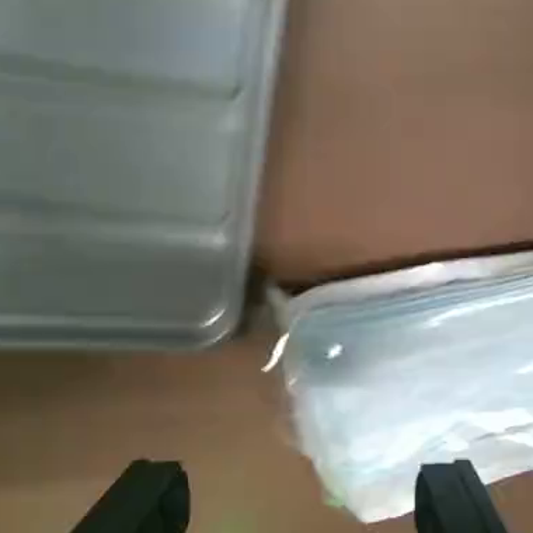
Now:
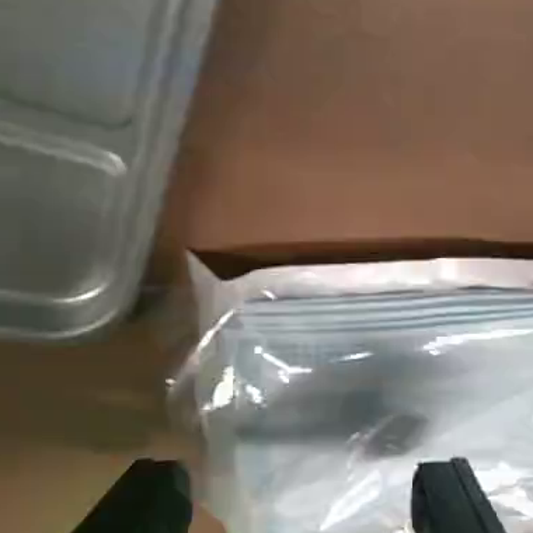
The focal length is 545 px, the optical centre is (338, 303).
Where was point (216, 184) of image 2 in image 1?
[276, 241]
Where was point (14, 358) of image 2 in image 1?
[173, 365]
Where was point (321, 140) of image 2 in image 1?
[334, 204]
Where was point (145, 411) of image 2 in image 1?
[255, 396]
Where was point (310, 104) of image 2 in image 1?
[322, 185]
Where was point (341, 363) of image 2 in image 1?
[376, 344]
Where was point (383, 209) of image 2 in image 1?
[383, 238]
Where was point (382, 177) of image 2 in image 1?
[377, 218]
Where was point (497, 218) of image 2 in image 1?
[465, 230]
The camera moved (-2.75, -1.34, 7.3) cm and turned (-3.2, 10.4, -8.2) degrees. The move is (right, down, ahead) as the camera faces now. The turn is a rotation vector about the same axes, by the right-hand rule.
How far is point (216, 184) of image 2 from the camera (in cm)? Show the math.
Same point in image 1: (276, 241)
Lens distortion: small
Without the rotation = (276, 241) rotated by (3.2, -10.4, 8.2) degrees = (184, 191)
Parallax in x = 184 − 216 = -32 px
Pixels from centre = 184 − 338 = -154 px
Depth = (focal length × move right − pixels from centre × move ahead) ÷ parallax = (545 × (-2.75) − (-154) × 7.3) ÷ (-32) = (-1498.75 − (-1124.2)) ÷ (-32) = -374.55 ÷ (-32) = 11.7 cm
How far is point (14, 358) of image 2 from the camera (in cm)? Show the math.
Same point in image 1: (173, 365)
Lens distortion: small
Without the rotation = (173, 365) rotated by (3.2, -10.4, 8.2) degrees = (53, 305)
Parallax in y = 305 − 358 = -53 px
Pixels from centre = 305 − 303 = 2 px
Depth = (focal length × move down − pixels from centre × move ahead) ÷ parallax = (545 × (-1.34) − 2 × 7.3) ÷ (-53) = (-730.3 − 14.6) ÷ (-53) = -744.9 ÷ (-53) = 14.1 cm
